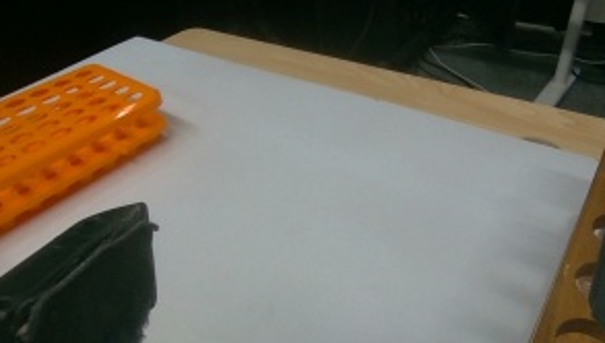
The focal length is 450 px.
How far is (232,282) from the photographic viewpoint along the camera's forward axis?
28.7 cm

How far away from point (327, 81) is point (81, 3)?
37.01 inches

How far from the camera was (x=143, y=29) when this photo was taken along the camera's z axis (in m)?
1.391

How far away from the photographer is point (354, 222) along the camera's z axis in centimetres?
31.7

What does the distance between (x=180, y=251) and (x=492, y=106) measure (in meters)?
0.332

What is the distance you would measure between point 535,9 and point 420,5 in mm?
561

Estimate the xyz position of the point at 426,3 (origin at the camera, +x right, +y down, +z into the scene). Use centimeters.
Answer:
(50.7, -68.5, 184.0)

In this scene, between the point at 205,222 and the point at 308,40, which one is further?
the point at 308,40

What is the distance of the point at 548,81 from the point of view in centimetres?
165.6

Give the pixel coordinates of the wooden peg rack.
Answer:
(589,290)

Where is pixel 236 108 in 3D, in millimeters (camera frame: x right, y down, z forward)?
(-66, -64, 465)

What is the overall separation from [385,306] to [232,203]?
147 millimetres

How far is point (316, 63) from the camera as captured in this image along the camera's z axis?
0.576 m

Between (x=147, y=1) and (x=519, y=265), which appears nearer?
(x=519, y=265)

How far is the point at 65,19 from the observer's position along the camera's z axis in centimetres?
116.2

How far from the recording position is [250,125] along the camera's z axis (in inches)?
17.15

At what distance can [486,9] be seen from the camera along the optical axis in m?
1.747

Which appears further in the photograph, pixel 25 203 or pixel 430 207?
pixel 25 203
